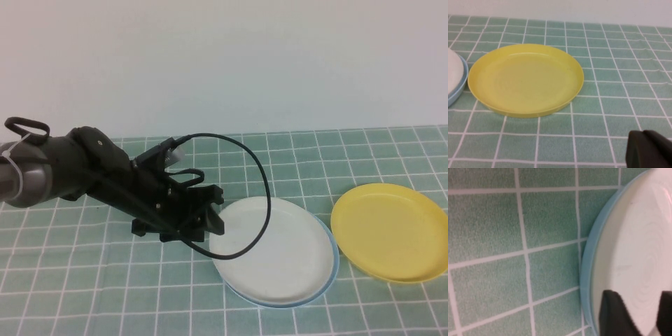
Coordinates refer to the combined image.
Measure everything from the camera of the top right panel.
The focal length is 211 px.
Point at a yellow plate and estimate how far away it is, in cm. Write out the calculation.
Pixel: (525, 78)
Opposite edges: (468, 81), (583, 81)
Apparent size = 583 - 468 = 115 px
Real size ≈ 19.3 cm
Distance from the camera = focal length · real size / apparent size = 211 · 19.3 / 115 = 35.4 cm
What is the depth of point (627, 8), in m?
0.55
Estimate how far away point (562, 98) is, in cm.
34.9
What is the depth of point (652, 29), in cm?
57.0
